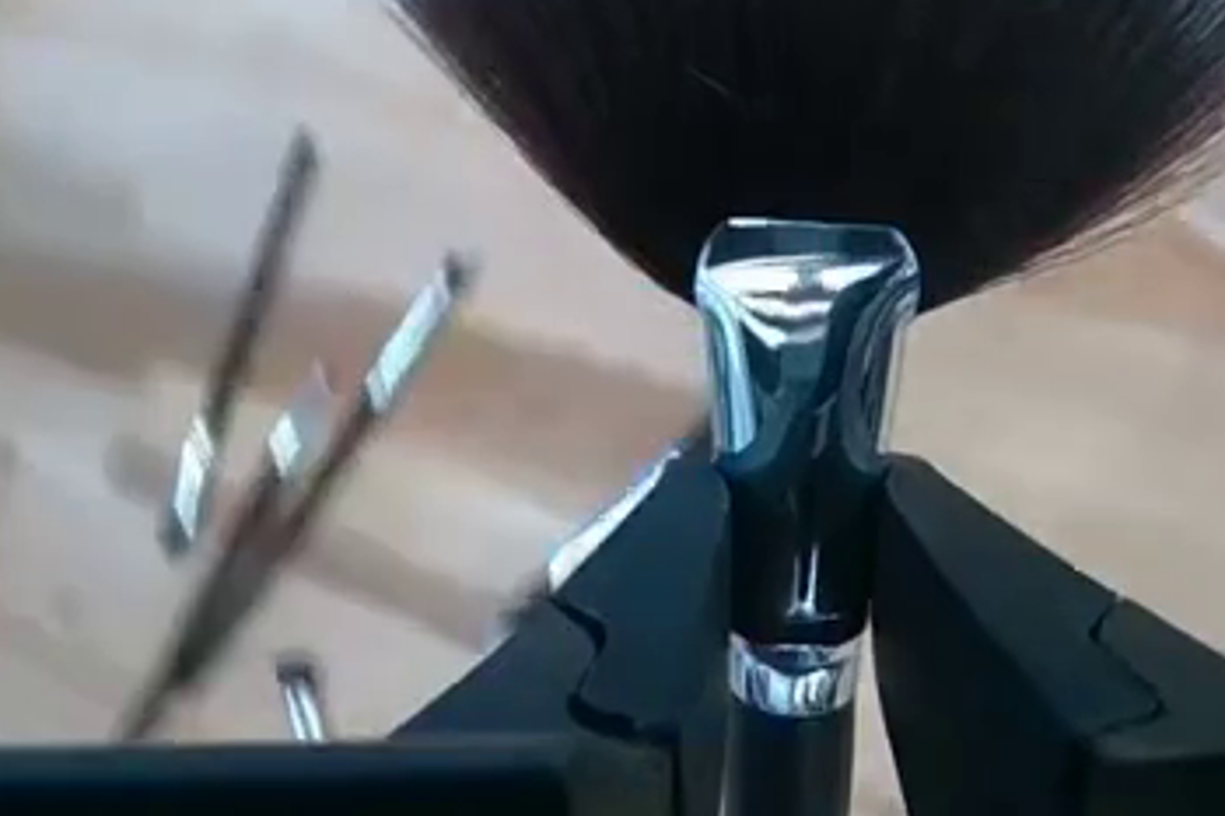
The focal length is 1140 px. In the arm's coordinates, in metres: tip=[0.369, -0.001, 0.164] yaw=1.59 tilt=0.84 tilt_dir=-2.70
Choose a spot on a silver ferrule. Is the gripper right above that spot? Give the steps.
Silver ferrule: pixel (803, 281)
Where the gripper would land: (812, 501)
Error right in the image: about 0.007 m
Error up in the image: about 0.013 m
Image right, in the arm's axes = (cos(yaw), sin(yaw)) = (cos(1.59), sin(1.59)) = (-0.019, 1.000)
Image up, in the arm's axes = (-sin(yaw), cos(yaw)) = (-1.000, -0.019)
Move = error right * image right + error up * image up = 0.007 * (-0.019, 1.000) + 0.013 * (-1.000, -0.019) = (-0.013, 0.007) m
New position = tip + move = (0.369, -0.001) + (-0.013, 0.007) = (0.356, 0.006) m
Distance to move = sqrt((-0.013)^2 + 0.007^2) = 0.015 m
Lined up (within 0.02 m)? 0.015 < 0.02, so yes
